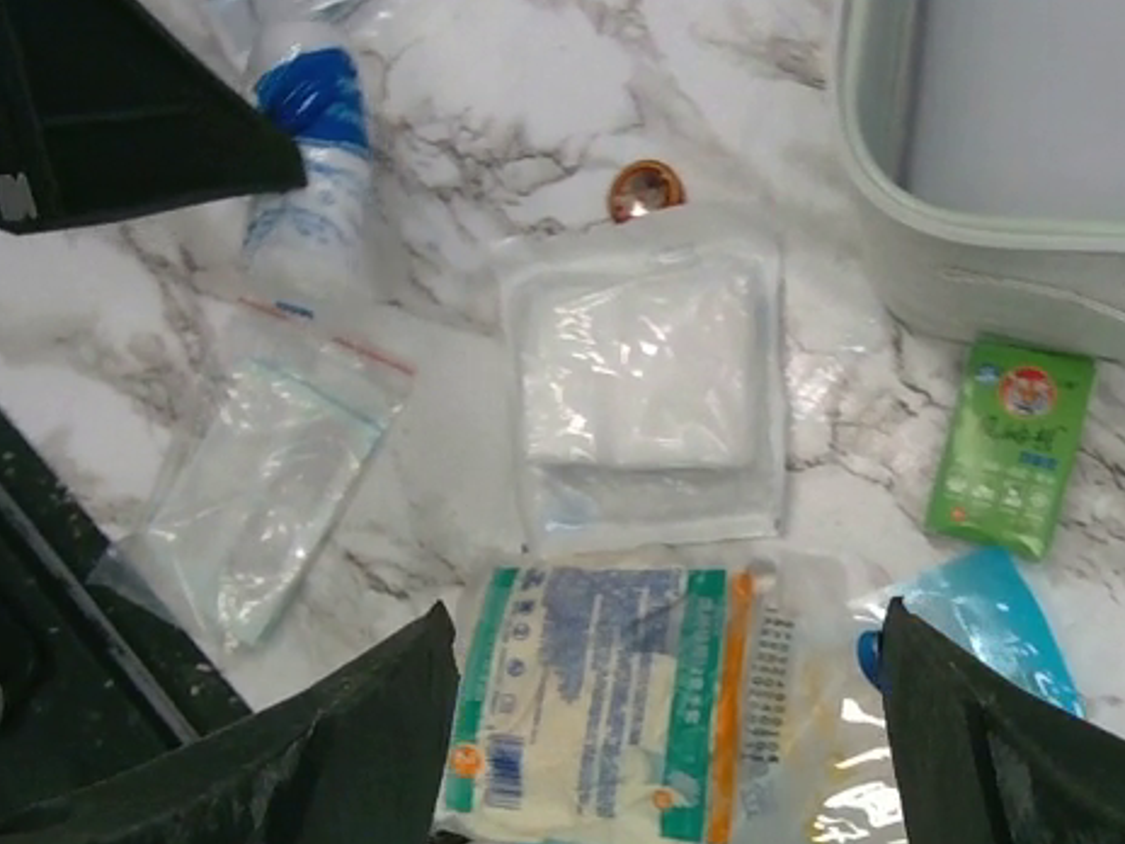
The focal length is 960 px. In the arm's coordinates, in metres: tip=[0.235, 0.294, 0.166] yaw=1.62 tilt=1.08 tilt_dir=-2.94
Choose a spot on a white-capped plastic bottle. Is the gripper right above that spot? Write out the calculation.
White-capped plastic bottle: pixel (301, 234)
Spot straight below the gripper: (807, 661)
Gap right in the image: about -0.136 m
Gap up in the image: about 0.125 m
Image right, in the arm's axes = (cos(yaw), sin(yaw)) = (cos(1.62), sin(1.62)) = (-0.049, 0.999)
Image up, in the arm's axes = (-sin(yaw), cos(yaw)) = (-0.999, -0.049)
Move = gap right * image right + gap up * image up = -0.136 * (-0.049, 0.999) + 0.125 * (-0.999, -0.049) = (-0.118, -0.142) m
Goal = tip + move = (0.235, 0.294) + (-0.118, -0.142) = (0.117, 0.152) m
Length of the move = sqrt((-0.118)^2 + (-0.142)^2) = 0.185 m
Lined up (within 0.02 m)? 0.185 >= 0.02, so no
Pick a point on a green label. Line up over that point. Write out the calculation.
Green label: pixel (1019, 420)
Spot straight below the gripper: (807, 661)
Gap right in the image: about 0.063 m
Gap up in the image: about 0.066 m
Image right, in the arm's axes = (cos(yaw), sin(yaw)) = (cos(1.62), sin(1.62)) = (-0.049, 0.999)
Image up, in the arm's axes = (-sin(yaw), cos(yaw)) = (-0.999, -0.049)
Move = gap right * image right + gap up * image up = 0.063 * (-0.049, 0.999) + 0.066 * (-0.999, -0.049) = (-0.069, 0.060) m
Goal = tip + move = (0.235, 0.294) + (-0.069, 0.060) = (0.166, 0.354) m
Length of the move = sqrt((-0.069)^2 + 0.060^2) = 0.091 m
Lined up before moving (within 0.02 m)? 0.091 >= 0.02, so no
